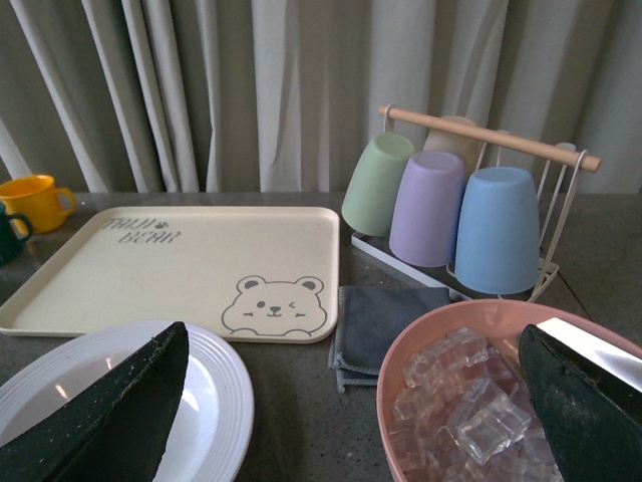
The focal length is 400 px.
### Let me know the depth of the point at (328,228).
58.8 cm

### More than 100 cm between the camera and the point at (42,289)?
no

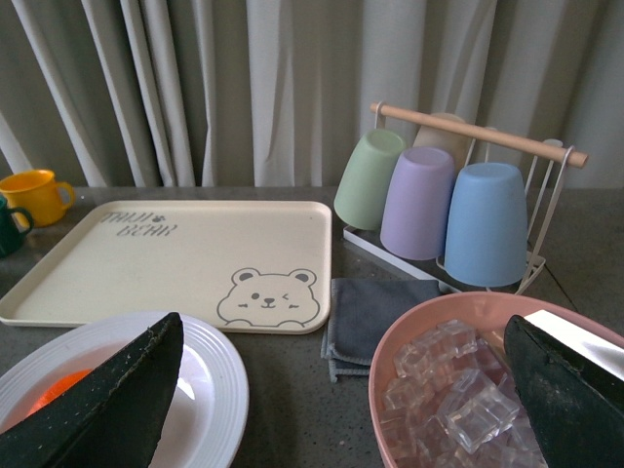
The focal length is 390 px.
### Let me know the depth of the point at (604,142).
62.3 cm

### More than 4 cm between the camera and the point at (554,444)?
yes

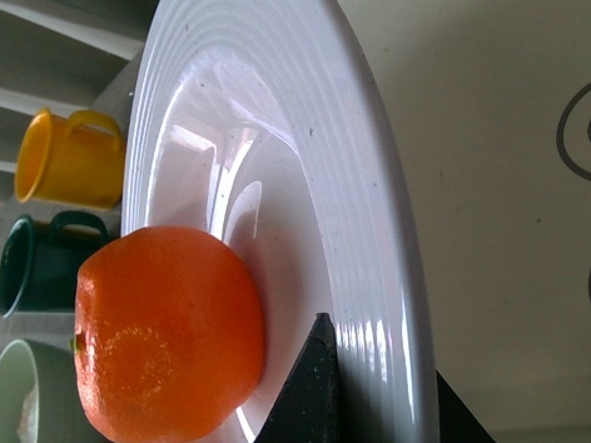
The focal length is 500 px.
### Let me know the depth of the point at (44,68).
49.2 cm

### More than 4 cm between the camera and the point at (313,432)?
yes

